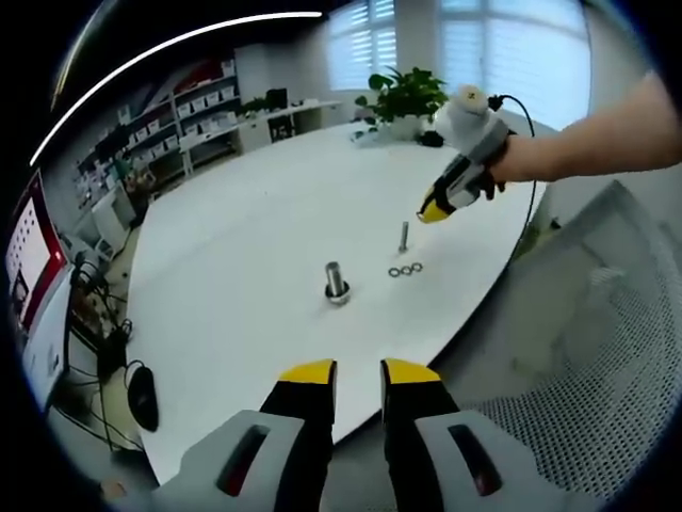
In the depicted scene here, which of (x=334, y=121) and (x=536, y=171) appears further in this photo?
(x=334, y=121)

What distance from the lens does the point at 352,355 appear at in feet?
0.875

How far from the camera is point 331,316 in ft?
1.017

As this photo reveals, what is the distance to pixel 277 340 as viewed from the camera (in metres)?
0.285

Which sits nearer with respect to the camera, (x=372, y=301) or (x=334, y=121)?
(x=372, y=301)

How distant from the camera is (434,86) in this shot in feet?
2.361

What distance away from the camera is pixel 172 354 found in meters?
0.257

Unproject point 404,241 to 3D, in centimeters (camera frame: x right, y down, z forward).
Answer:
(8.5, -3.1, 37.7)

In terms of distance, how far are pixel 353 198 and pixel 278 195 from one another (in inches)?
8.35

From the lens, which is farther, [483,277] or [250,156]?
[250,156]

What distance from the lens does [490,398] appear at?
20.3 centimetres

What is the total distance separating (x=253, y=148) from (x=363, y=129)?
2.106m

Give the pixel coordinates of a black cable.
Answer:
(534,190)

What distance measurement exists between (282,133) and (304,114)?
634mm

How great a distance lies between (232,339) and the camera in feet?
0.932

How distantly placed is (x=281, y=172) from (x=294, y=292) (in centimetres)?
53.5

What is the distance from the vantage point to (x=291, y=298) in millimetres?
336

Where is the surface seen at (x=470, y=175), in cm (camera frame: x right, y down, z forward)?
(13.5, -9.8, 22.5)
